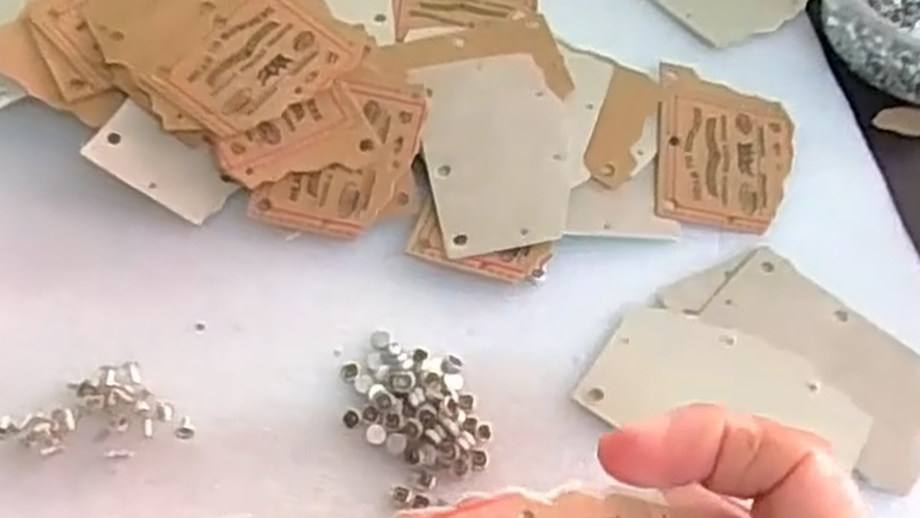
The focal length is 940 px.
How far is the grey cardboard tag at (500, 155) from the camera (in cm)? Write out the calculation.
Edges: (482, 57), (514, 248)
Real span: about 7.3 cm
Span in pixels = sqrt((514 - 482)^2 + (248 - 57)^2) = 194 px
Distance from the camera = focal length * real span / span in pixels = 940 * 7.3 / 194 = 35.4 cm
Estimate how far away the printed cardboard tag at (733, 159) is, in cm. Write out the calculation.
Edges: (692, 68), (692, 223)
Real span: about 6.1 cm
Span in pixels = 223 - 68 = 155 px
Distance from the camera = focal length * real span / span in pixels = 940 * 6.1 / 155 = 37.0 cm
